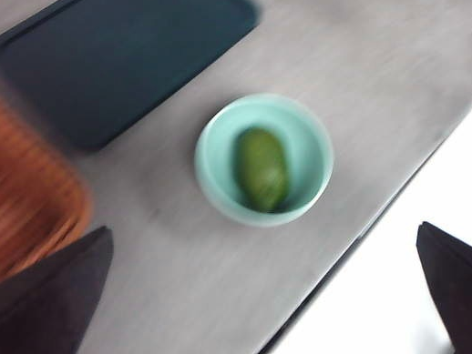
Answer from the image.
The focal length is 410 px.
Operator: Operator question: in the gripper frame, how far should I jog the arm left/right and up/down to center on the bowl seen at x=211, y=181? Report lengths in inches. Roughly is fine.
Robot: Move 2 inches left and 4 inches down.
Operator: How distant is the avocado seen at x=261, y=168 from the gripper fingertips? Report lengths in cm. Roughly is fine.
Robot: Estimated at 26 centimeters.
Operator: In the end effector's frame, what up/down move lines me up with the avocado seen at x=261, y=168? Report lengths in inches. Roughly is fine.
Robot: It's 4 inches down.
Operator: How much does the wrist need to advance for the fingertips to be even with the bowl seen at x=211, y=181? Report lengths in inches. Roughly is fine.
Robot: I'd say 9 inches.
